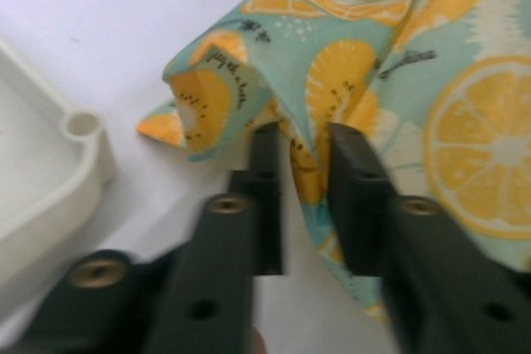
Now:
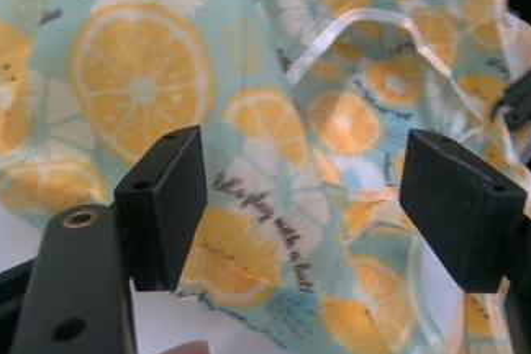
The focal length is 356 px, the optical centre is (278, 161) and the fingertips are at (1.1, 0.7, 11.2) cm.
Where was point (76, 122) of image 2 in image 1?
[410, 171]
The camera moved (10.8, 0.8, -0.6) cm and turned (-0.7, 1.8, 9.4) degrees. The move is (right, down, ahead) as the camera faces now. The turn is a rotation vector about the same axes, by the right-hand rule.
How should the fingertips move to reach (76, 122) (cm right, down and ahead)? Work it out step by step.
In image 1: (410, 171)
Lens distortion: small
With the camera's turn undone = (410, 171) rotated by (0.7, -1.8, -9.4) degrees = (397, 146)
Shift in x = 397 − 76 = 321 px
Pixels from centre = 397 − 278 = 119 px
Depth = (focal length × move right − pixels from centre × move ahead) / shift = (356 × 10.8 − 119 × (-0.6)) / 321 = (3844.8 − (-71.4)) / 321 = 3916.2 / 321 = 12.2 cm
Right of the camera = (x − centre x) × depth / focal length = (76 − 278) × 12.2 / 356 = -6.9 cm
Down from the camera = (y − centre y) × depth / focal length = (122 − 161) × 12.2 / 356 = -1.3 cm
From the fingertips = (right, down, depth) − fingertips = (-6.9, -1.3, 12.2) − (1.1, 0.7, 11.2) = (-8.0, -2.0, 1.0) cm
Would the fingertips close on that exact spot? no
